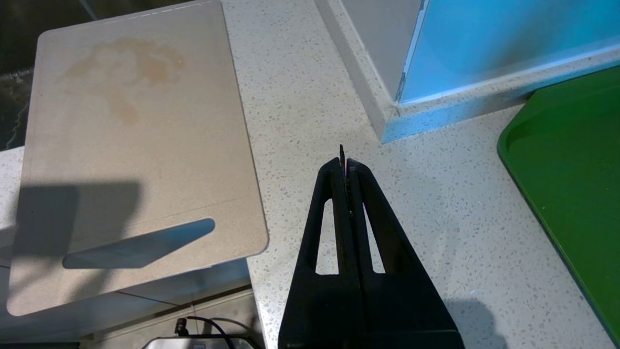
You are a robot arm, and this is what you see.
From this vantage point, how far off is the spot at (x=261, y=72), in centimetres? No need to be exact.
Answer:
~43 cm.
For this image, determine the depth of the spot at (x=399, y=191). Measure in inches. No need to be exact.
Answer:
~14 in.
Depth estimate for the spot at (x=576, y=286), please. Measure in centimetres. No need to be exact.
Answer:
~30 cm.
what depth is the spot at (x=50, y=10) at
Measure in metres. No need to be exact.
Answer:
~0.66 m.
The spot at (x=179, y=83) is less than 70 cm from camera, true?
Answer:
Yes.
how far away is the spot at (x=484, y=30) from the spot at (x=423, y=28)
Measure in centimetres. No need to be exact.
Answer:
~6 cm.
